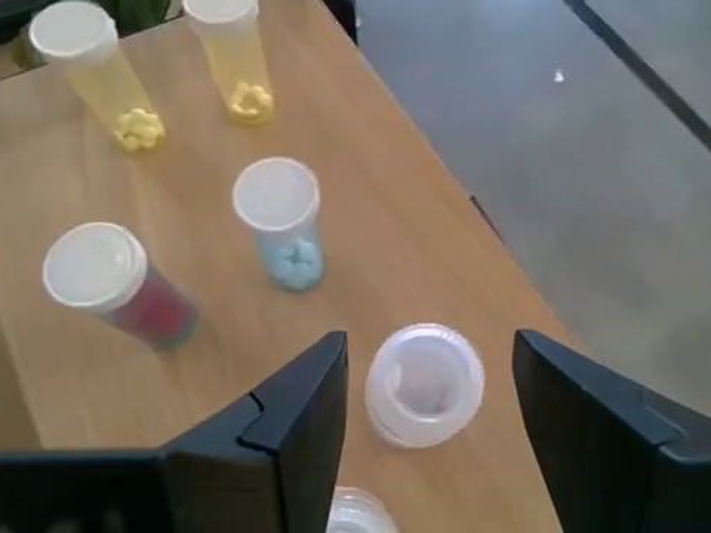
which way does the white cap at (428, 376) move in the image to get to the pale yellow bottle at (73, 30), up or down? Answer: up
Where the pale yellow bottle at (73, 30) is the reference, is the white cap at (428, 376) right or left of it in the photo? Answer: right
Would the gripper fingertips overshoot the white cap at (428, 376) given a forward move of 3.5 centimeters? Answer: yes
